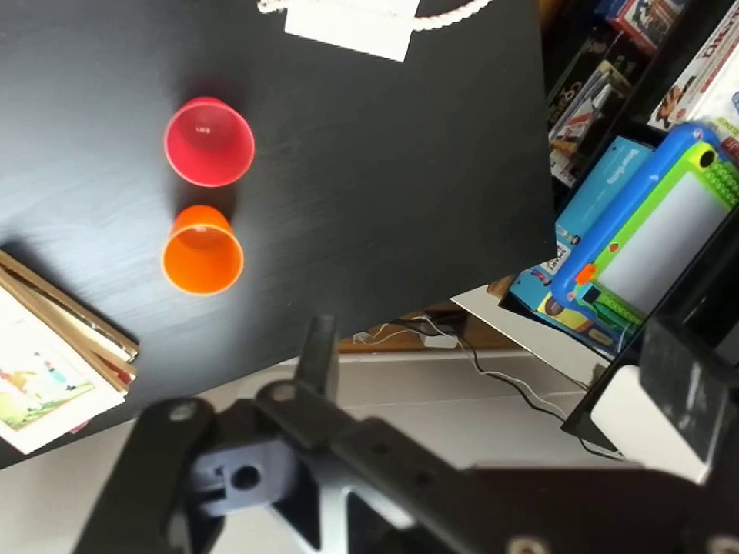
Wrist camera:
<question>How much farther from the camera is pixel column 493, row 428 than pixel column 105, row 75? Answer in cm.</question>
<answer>70.7 cm</answer>
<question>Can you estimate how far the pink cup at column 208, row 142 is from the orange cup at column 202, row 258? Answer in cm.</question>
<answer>12.0 cm</answer>
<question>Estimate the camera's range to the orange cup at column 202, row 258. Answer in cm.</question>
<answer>60.3 cm</answer>
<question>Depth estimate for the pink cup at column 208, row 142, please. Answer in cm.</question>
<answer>57.8 cm</answer>
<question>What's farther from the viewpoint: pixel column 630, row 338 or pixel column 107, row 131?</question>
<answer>pixel column 630, row 338</answer>
